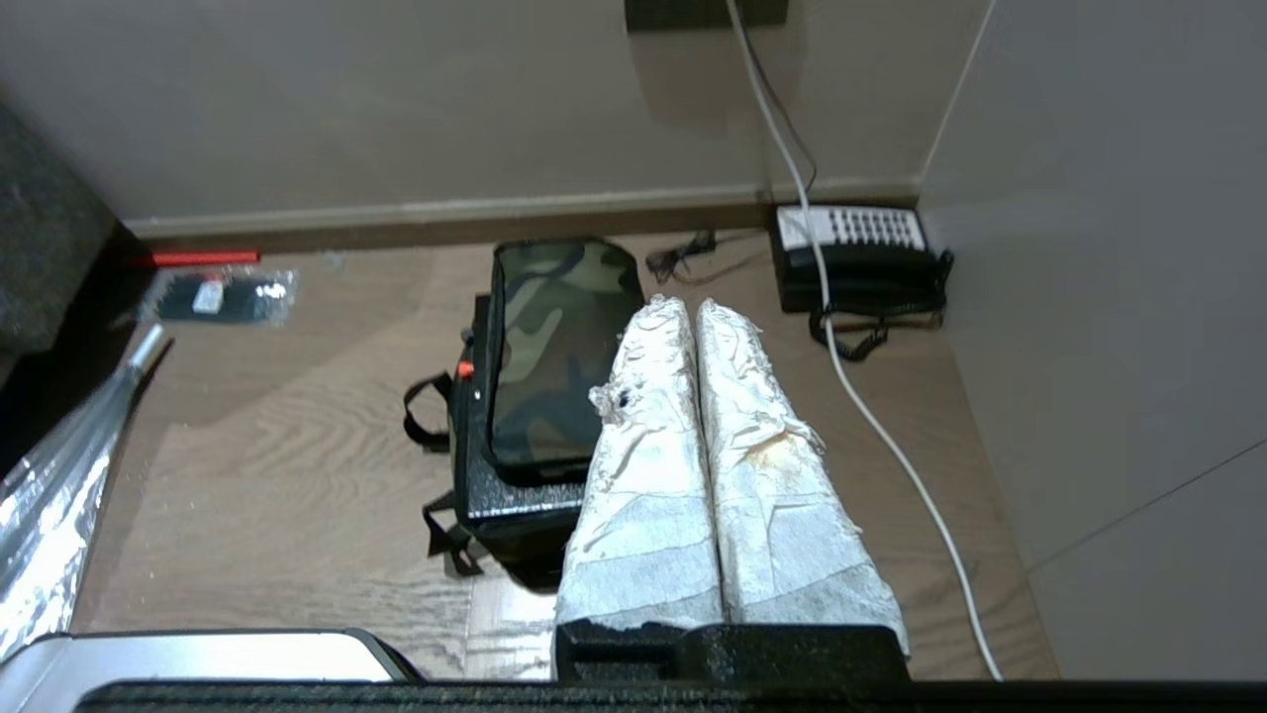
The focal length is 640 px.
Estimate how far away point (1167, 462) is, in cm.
48.4
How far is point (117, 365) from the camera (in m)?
0.899
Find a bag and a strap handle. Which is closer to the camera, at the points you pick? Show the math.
Bag: pixel (560, 305), depth ≈ 70.1 cm
Strap handle: pixel (433, 439), depth ≈ 80.0 cm
Comparison: 70.1 < 80.0
Closer: bag
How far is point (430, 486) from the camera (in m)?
0.782
